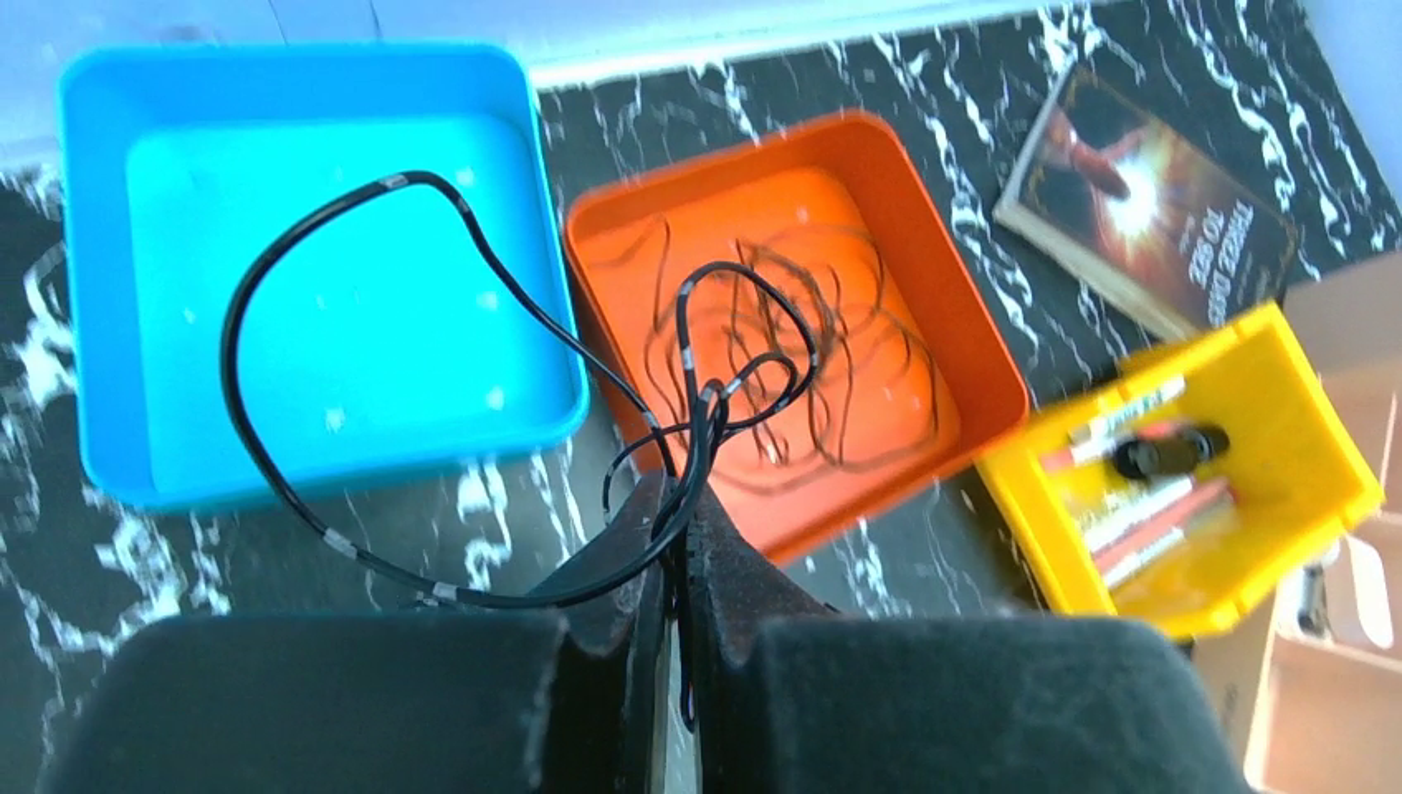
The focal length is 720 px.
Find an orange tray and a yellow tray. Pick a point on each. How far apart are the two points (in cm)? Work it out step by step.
Orange tray: pixel (805, 205), depth ~ 41.0 cm
Yellow tray: pixel (1306, 487), depth ~ 39.2 cm
Difference across the image ~ 31.9 cm
Depth difference = 41.0 - 39.2 = 1.8 cm
Straight-line distance = sqrt(difference across the image**2 + depth difference**2) = sqrt(31.9**2 + 1.8**2) = 32.0 cm
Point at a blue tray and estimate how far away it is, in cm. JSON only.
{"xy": [405, 373], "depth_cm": 33.7}
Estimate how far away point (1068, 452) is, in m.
0.412
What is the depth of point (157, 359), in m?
0.312
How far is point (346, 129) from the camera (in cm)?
35.3
